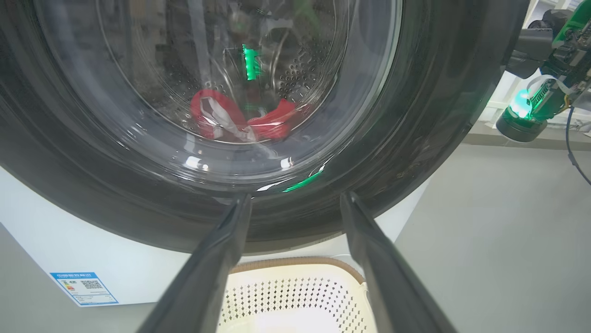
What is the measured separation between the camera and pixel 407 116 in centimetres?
23.6

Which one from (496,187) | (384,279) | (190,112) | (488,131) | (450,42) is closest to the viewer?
(384,279)

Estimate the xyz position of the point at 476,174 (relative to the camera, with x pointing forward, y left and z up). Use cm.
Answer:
(108.8, -90.2, 3.3)

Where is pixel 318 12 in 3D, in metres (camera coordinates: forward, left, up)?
(0.250, -0.027, 0.194)

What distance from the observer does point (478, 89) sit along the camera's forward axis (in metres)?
0.210

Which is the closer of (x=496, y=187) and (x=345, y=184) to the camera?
(x=345, y=184)

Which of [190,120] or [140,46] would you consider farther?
[190,120]

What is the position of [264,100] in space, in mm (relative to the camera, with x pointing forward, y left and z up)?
(327, 44, 117)

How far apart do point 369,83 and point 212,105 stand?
215 millimetres

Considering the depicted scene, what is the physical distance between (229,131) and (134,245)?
223 millimetres

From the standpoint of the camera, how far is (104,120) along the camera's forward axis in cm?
23.1

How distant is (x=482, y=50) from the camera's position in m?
0.190

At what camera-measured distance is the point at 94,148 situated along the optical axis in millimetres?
221

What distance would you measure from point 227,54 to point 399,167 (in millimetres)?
258

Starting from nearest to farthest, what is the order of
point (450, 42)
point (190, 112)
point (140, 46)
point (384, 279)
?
1. point (384, 279)
2. point (450, 42)
3. point (140, 46)
4. point (190, 112)

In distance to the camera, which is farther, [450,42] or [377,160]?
[377,160]

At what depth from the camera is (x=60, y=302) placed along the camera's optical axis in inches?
16.69

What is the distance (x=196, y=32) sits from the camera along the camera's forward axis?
262 millimetres

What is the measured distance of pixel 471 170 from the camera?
111.5 centimetres

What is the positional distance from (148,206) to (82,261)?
0.199 metres

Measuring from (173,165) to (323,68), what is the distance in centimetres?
22.8

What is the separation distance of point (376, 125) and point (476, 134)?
1.509 meters

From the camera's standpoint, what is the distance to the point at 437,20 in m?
0.186
